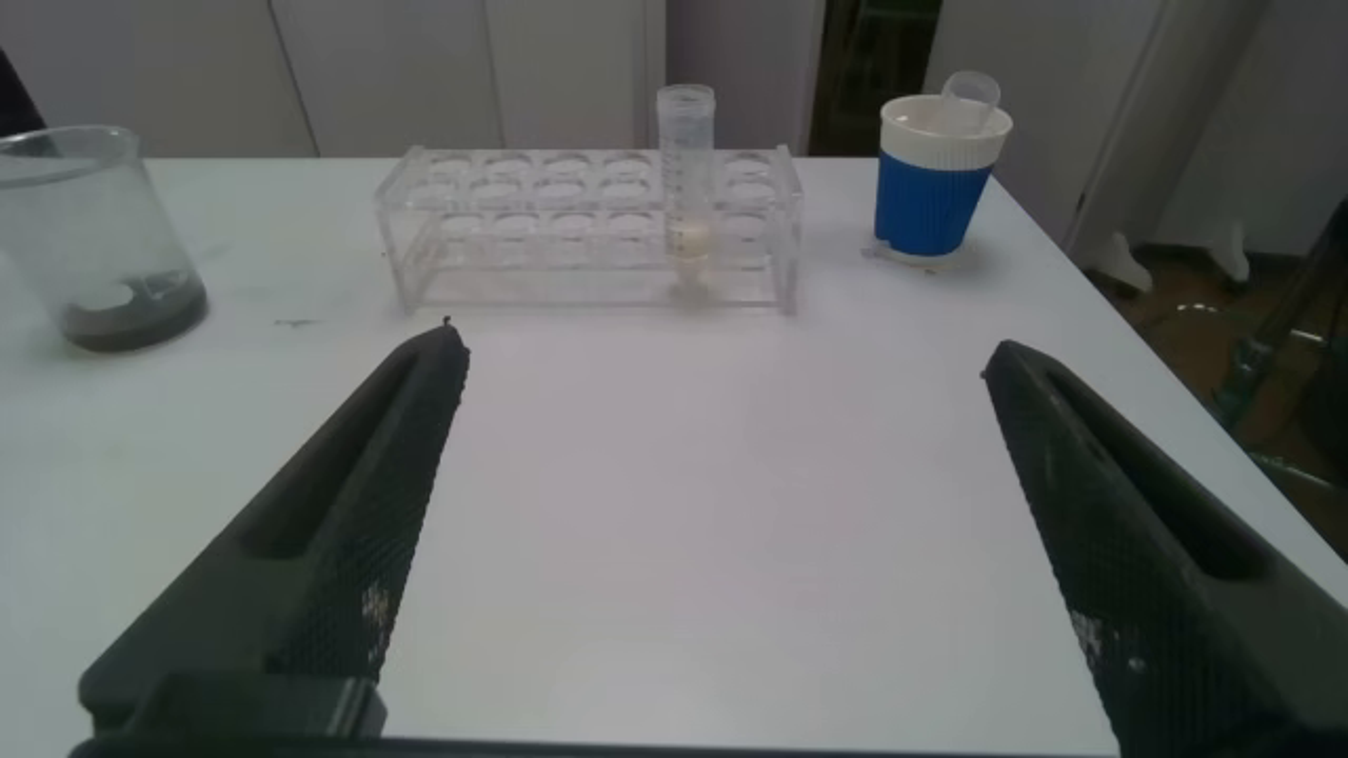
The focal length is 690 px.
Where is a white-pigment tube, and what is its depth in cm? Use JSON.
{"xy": [685, 171], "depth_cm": 37.3}
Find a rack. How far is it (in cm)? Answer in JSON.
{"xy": [590, 222], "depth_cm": 39.2}
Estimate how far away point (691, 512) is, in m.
0.294
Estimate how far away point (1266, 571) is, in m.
0.076
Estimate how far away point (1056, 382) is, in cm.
10.9
